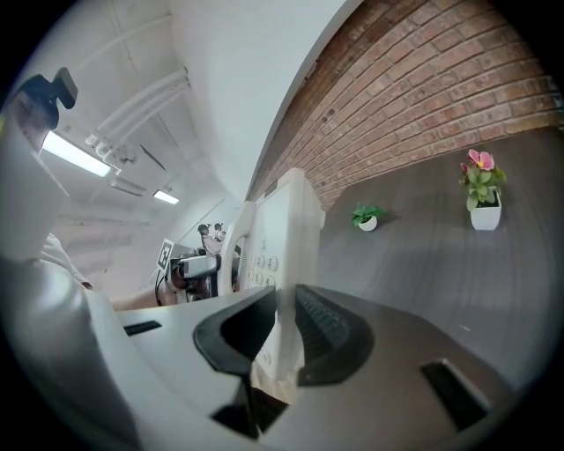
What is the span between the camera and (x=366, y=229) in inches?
16.16

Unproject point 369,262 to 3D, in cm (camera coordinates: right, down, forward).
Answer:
(23.2, 11.4, 32.6)

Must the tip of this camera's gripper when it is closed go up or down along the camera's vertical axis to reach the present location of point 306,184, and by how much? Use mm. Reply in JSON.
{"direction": "up", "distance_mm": 90}

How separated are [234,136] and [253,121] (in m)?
0.48

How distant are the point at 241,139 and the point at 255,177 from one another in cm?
74.8

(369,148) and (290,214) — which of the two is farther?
(369,148)

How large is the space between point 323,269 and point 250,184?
78.06 inches

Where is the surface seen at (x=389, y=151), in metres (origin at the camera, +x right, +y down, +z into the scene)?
(0.524, -0.354, 0.523)

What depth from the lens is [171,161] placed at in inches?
84.63

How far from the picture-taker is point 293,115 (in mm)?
771

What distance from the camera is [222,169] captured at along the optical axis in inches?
102.00

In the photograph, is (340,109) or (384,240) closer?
(384,240)

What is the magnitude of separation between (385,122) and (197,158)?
3711mm

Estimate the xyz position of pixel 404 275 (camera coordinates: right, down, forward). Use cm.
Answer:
(26.0, 11.9, 22.4)

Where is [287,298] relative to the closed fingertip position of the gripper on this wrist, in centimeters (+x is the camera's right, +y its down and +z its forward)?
(0.9, 1.6, 0.3)

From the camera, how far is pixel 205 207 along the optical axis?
392.8 centimetres

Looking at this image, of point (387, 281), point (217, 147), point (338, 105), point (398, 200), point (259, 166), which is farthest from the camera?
point (217, 147)

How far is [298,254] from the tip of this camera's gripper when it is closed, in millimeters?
32

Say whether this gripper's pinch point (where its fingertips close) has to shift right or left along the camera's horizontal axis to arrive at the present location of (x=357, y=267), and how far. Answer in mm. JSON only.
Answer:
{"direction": "right", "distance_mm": 212}

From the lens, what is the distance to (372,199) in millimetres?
538

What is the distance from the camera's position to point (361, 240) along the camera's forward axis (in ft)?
1.35

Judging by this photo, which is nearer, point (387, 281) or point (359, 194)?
point (387, 281)

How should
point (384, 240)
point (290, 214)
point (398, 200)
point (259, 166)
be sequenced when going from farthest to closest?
point (259, 166), point (398, 200), point (384, 240), point (290, 214)

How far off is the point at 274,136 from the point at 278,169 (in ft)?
1.30

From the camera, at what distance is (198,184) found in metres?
3.80

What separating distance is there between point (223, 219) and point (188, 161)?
82.74 inches

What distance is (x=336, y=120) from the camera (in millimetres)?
610
